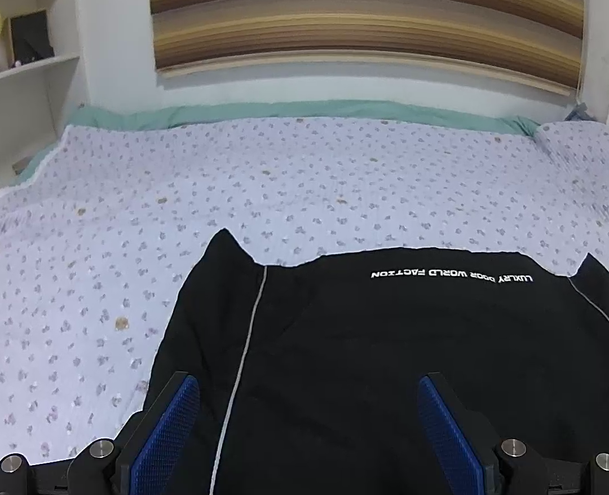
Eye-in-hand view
> The surface at (145, 62) is how far from the camera (inches)?
38.6 inches
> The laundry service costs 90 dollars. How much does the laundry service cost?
The laundry service costs 90 dollars.
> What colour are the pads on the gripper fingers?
Dark blue
> Which one is closer up, the floral quilt located at (92, 247) or the surface at (40, 162)?
The floral quilt located at (92, 247)
> Is it the surface at (469, 170) or the surface at (96, 370) that's farther from the camera?
The surface at (469, 170)
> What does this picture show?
It shows a robot gripper in front of a piece of clothing laid out on a patterned bed cover.
> How far does the surface at (530, 32) lie from the point of view of this shot (inches)?
30.7 inches
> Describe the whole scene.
A black garment with light piping and white lettering is spread out on a pale, flower-patterned cover. Behind it are a white wall, a striped blind and part of a white shelf. Two gripper fingers with blue pads reach in from the bottom of the view.
